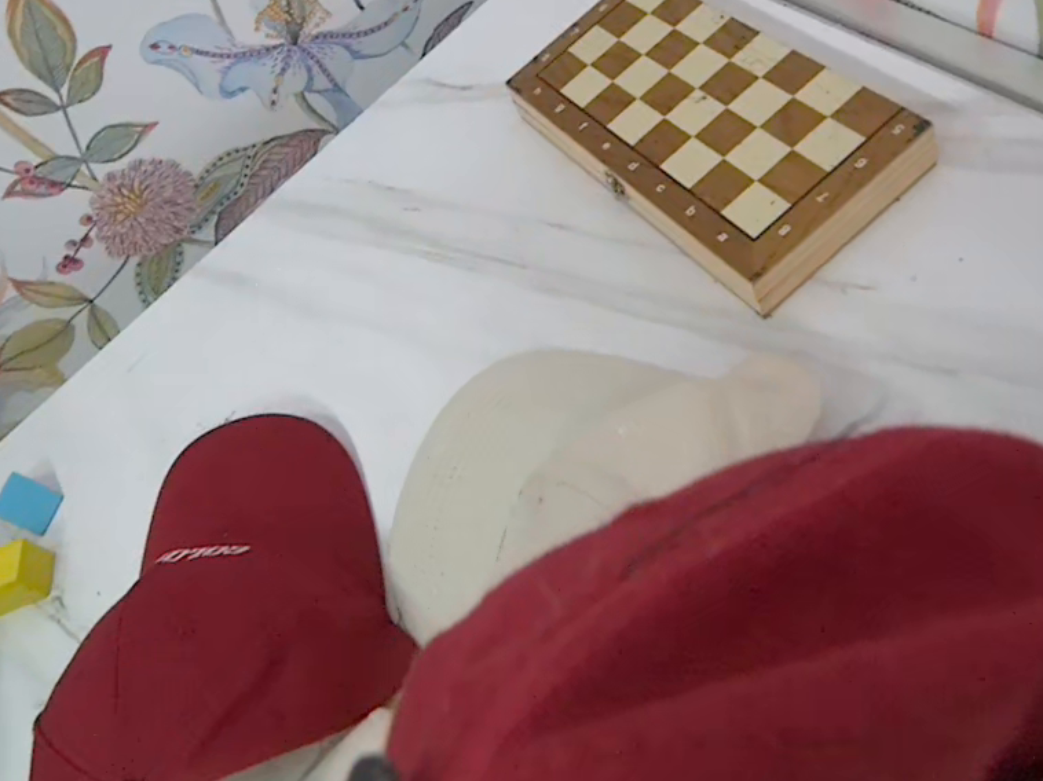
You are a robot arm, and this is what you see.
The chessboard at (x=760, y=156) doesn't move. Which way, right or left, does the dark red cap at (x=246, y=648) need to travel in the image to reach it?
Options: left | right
right
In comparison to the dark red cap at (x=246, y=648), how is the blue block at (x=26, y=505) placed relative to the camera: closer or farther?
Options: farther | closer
farther
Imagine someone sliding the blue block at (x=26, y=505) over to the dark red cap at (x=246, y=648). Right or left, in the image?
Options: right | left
right
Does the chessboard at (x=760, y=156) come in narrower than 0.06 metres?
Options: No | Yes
No
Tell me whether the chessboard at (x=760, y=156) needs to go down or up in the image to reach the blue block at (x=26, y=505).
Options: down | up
down
